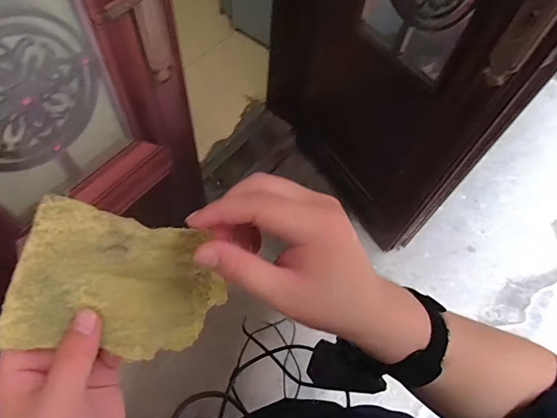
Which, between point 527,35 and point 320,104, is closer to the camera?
point 527,35

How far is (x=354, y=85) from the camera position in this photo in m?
1.607

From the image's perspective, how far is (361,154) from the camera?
1.643 meters

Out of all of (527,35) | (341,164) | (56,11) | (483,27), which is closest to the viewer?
(56,11)

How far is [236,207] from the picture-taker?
0.220m

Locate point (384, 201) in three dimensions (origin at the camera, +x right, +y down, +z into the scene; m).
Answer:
(0.432, -0.028, 1.645)

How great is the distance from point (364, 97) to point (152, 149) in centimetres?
90.9

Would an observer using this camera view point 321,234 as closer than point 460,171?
Yes

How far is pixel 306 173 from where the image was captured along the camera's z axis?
6.687ft

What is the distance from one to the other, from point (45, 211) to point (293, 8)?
5.668ft

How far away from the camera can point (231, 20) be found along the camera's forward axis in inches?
101.83

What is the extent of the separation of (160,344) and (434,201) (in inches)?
54.13

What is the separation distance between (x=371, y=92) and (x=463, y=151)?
0.456 metres

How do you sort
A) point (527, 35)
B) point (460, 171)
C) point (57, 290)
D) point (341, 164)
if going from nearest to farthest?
point (57, 290) → point (527, 35) → point (460, 171) → point (341, 164)

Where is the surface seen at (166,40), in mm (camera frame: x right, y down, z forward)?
(-236, -353, 806)

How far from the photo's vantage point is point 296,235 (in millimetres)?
219

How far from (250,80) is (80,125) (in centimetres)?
149.3

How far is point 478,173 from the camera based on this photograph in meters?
1.970

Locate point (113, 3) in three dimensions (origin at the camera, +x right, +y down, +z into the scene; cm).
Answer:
(-27.2, -33.8, 62.4)

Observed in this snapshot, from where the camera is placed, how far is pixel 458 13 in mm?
1007

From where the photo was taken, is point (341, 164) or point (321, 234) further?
point (341, 164)

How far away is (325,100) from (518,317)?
1.205 meters

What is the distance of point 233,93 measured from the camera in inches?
84.73
